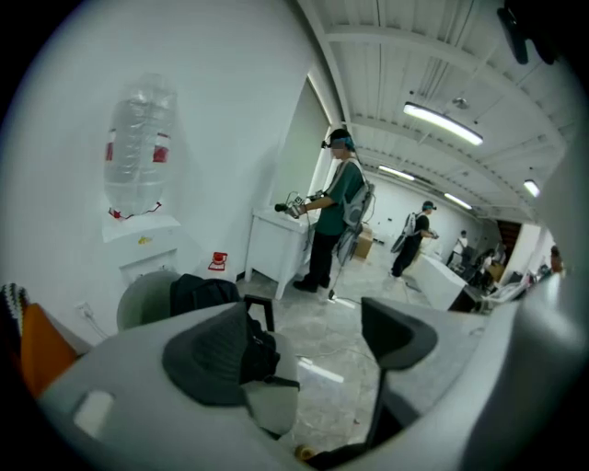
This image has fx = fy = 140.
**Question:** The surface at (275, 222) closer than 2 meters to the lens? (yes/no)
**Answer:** Yes.

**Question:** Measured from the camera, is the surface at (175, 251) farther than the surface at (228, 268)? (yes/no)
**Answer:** No.

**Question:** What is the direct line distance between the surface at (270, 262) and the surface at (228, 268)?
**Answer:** Approximately 0.44 meters.

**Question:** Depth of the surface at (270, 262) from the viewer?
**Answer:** Approximately 1.33 meters.

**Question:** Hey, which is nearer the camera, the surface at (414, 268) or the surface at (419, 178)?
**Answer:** The surface at (414, 268).

